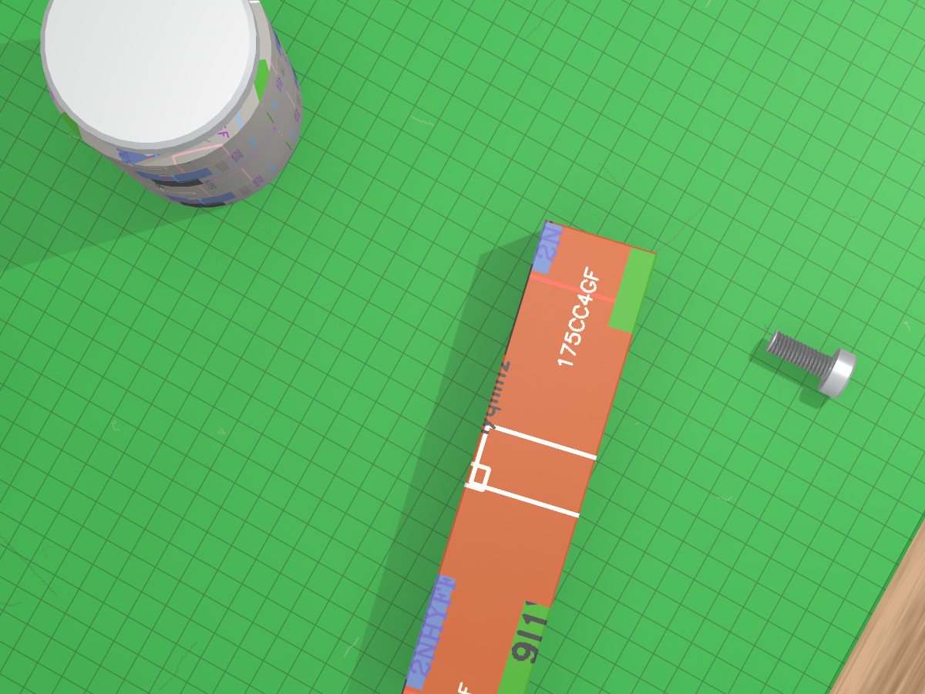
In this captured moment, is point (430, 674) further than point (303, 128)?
No

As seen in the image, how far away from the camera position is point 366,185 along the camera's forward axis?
2.635 feet

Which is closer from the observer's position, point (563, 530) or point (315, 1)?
point (563, 530)

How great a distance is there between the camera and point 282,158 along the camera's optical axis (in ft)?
2.57

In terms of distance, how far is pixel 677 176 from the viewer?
2.631ft

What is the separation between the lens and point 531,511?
75.8cm

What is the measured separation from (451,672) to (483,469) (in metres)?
0.08

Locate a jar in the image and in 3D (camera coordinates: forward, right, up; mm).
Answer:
(176, 92), at (660, -95, 85)

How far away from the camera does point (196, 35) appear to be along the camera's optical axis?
661 mm

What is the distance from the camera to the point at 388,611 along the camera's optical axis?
79.5 cm

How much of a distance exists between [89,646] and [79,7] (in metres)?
0.27

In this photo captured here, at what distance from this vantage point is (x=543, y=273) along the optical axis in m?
0.76

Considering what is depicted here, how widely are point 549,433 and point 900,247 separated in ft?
0.54

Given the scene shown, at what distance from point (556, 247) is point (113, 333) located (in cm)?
18.4

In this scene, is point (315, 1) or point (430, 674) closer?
point (430, 674)

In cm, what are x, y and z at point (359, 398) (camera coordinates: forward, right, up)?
(79.9, -4.1, -2.1)

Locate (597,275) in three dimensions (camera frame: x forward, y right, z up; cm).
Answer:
(76.2, 5.2, 2.7)

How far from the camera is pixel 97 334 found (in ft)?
2.63
